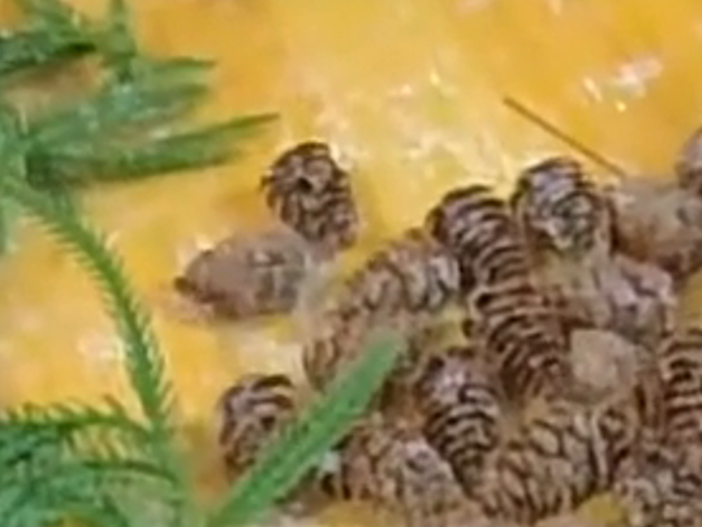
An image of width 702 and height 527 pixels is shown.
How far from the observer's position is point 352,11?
554 mm

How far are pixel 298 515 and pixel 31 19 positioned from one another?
21.5 cm

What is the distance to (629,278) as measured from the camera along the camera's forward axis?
1.399 feet

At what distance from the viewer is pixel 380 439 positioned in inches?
15.61

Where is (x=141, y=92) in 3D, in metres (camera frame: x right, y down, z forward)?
(-0.063, -0.051, 0.503)

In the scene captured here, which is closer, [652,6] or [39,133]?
[39,133]

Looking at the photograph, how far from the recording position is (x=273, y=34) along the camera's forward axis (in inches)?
21.57

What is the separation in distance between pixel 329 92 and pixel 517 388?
0.476 ft

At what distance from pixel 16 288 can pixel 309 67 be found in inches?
4.84

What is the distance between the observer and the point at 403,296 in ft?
1.43

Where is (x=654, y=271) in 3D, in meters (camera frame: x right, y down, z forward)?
(0.079, 0.002, 0.425)

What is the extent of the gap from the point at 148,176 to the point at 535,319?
135 mm

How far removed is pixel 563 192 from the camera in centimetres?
45.4

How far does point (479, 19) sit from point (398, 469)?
203 millimetres

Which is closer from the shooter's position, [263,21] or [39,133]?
[39,133]

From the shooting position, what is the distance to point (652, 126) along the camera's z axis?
1.638 ft

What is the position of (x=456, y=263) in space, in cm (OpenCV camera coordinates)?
(2.8, 0.0, 44.5)

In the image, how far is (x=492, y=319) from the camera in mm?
425

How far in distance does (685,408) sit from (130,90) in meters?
0.21

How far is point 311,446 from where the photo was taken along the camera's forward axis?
394 mm
